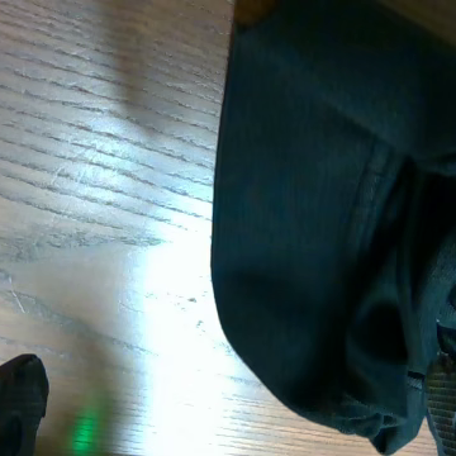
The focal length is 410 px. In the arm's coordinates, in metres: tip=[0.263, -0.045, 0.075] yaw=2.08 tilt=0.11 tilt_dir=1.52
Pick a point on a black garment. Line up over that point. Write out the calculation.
Black garment: at (427, 200)
Spot straight below the gripper: (215, 205)
Error right in the image ≈ 0.087 m
Error up in the image ≈ 0.003 m
Image right, in the arm's axes = (cos(yaw), sin(yaw)) = (cos(2.08), sin(2.08)) = (-0.487, 0.873)
Image up, in the arm's axes = (-sin(yaw), cos(yaw)) = (-0.873, -0.487)
Move = error right * image right + error up * image up = 0.087 * (-0.487, 0.873) + 0.003 * (-0.873, -0.487) = (-0.045, 0.074) m
Goal = tip + move = (0.263, -0.045) + (-0.045, 0.074) = (0.218, 0.029) m
Length of the move = sqrt((-0.045)^2 + 0.074^2) = 0.087 m
Lined up before moving (within 0.02 m)? 0.087 >= 0.02, so no
